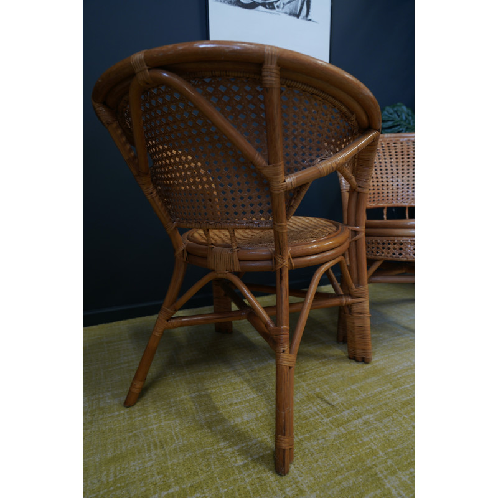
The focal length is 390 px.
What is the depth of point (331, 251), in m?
1.122
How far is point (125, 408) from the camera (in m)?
1.173
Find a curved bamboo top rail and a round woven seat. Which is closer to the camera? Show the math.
Curved bamboo top rail: at (246, 58), depth ≈ 78.1 cm
Round woven seat: at (263, 243), depth ≈ 109.6 cm
Depths: 78.1 < 109.6
Answer: curved bamboo top rail
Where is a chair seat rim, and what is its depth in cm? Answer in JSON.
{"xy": [267, 251], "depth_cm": 101.4}
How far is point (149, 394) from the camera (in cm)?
123.3
